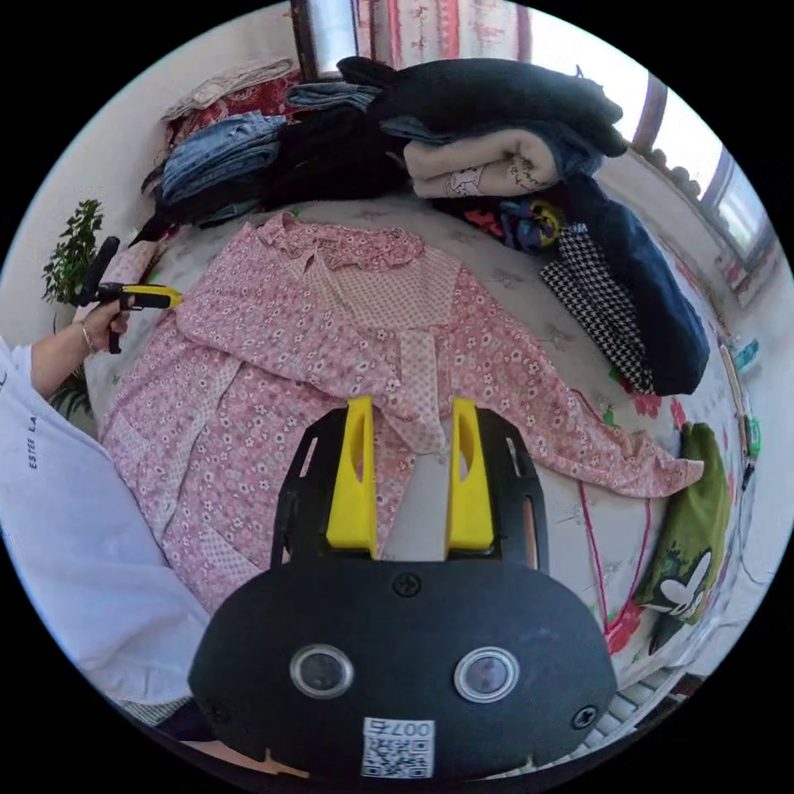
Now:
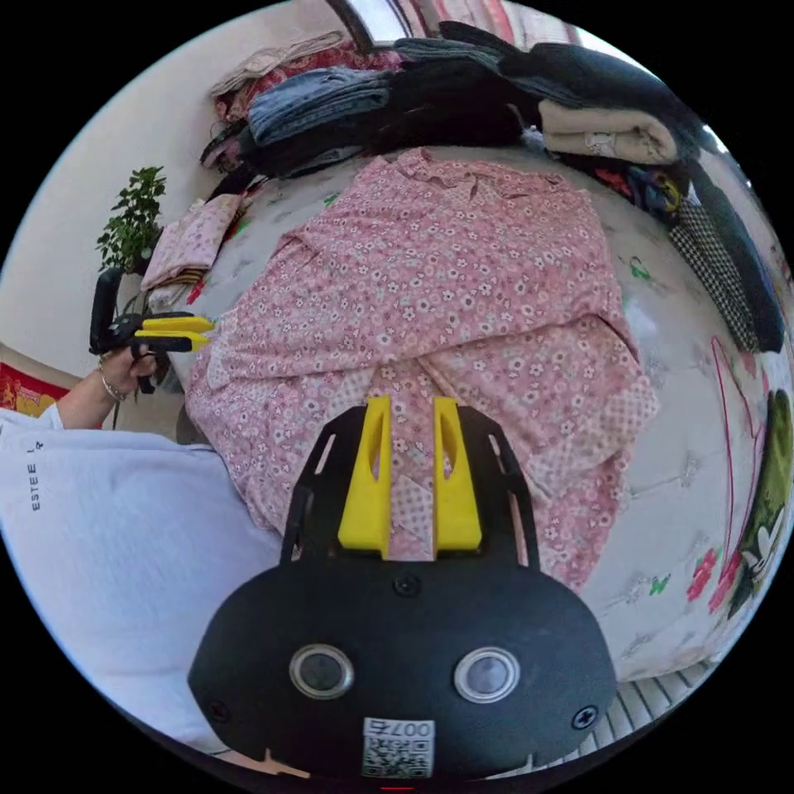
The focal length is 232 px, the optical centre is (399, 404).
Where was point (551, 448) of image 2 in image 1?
hidden
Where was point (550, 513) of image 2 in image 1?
hidden
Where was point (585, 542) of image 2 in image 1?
hidden
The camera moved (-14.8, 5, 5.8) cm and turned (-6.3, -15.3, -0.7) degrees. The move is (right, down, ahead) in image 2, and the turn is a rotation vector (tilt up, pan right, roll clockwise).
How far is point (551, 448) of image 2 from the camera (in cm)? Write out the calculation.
Same point in image 1: hidden, so can't triangulate
Depth by eye ≈ 15.3 cm
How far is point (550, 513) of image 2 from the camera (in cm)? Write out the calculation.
Same point in image 1: hidden, so can't triangulate
Depth by eye ≈ 14.6 cm
